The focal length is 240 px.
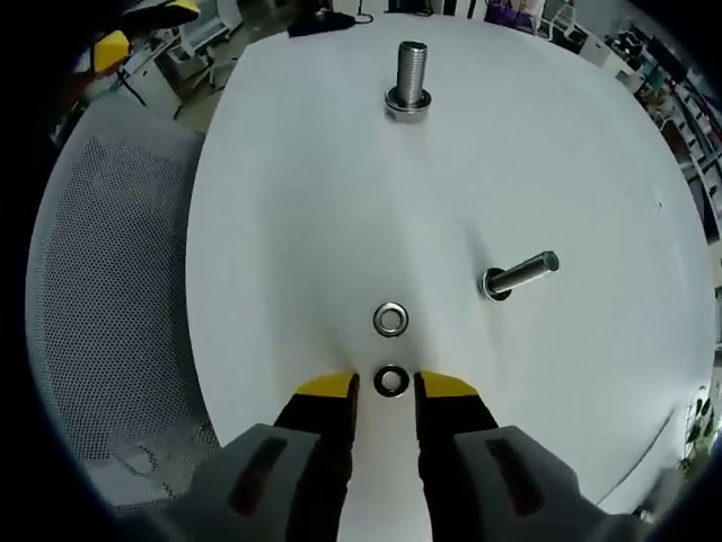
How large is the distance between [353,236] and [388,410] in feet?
0.344

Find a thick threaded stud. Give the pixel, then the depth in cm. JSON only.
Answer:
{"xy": [411, 77], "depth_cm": 12.6}

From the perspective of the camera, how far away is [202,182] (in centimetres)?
15.8

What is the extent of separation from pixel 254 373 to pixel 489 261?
0.533 feet

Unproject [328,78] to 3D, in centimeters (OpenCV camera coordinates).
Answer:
(-5.1, -19.8, 18.4)

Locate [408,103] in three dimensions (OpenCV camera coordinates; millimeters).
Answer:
(23, -126, 148)

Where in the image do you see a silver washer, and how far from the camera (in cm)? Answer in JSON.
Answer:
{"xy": [390, 320], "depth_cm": 13.1}

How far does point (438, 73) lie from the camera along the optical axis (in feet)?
0.605

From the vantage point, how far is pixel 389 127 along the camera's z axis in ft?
0.536

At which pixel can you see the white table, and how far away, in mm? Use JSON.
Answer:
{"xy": [282, 226], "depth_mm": 145}

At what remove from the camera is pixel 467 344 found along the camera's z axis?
0.416 ft

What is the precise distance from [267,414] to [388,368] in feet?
0.275

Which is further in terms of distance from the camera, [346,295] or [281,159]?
[281,159]

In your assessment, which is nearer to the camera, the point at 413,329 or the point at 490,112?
the point at 413,329

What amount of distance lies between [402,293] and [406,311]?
11mm

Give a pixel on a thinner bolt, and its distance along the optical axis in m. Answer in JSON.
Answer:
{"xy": [521, 273], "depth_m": 0.092}

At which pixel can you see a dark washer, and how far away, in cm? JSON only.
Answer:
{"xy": [390, 381], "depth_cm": 12.3}

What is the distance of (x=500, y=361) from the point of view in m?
0.123

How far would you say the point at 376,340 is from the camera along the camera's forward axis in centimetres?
12.9

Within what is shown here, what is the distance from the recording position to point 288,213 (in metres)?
0.147

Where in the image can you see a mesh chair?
(102, 294)

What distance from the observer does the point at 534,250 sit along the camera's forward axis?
139mm

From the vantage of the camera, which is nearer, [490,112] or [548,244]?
[548,244]
